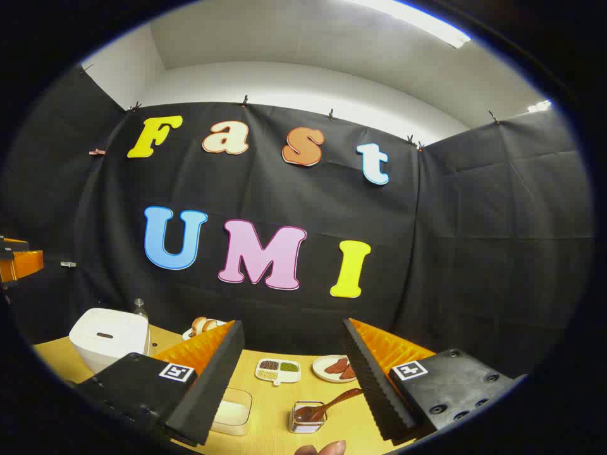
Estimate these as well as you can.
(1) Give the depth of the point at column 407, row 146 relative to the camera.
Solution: 108.0cm
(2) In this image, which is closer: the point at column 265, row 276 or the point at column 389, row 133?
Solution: the point at column 265, row 276
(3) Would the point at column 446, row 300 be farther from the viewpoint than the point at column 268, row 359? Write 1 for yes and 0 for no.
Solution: 1
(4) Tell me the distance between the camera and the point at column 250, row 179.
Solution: 87.7cm
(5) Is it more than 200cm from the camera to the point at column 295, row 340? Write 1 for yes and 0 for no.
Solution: 0
